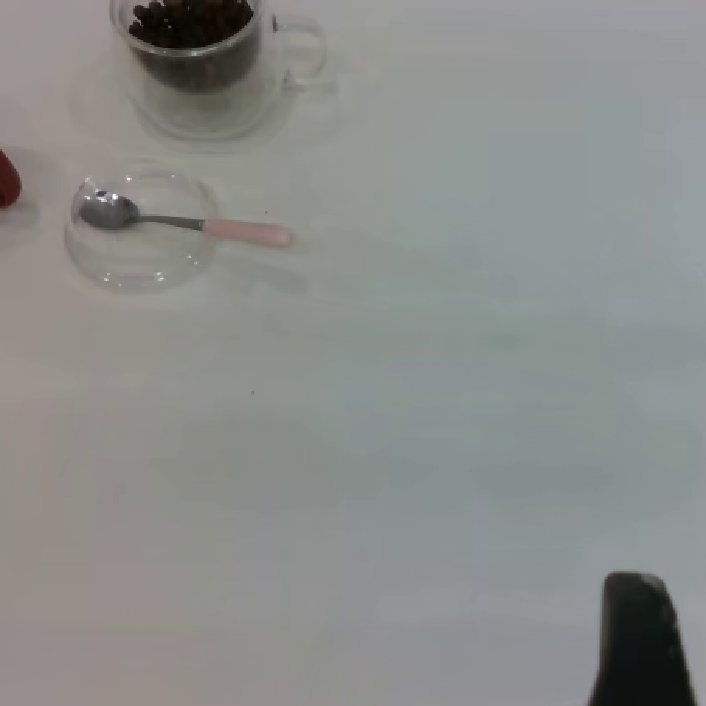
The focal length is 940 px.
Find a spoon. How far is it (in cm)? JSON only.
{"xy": [107, 210], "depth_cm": 55.8}
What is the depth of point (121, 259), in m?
0.547
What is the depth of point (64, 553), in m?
0.464
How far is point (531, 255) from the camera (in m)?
0.565
